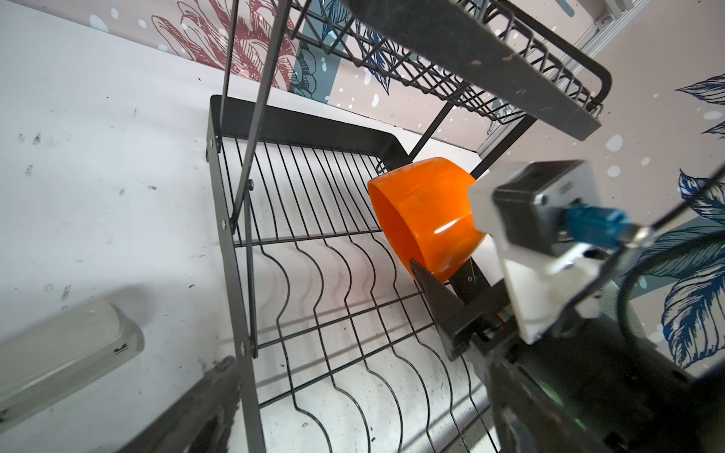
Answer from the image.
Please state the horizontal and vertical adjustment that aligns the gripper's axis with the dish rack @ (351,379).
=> 0.8 cm left; 14.4 cm down
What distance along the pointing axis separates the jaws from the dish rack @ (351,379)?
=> 9.0 cm
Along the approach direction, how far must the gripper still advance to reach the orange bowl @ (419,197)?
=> 13.4 cm
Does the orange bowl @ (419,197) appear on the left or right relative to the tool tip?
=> Right
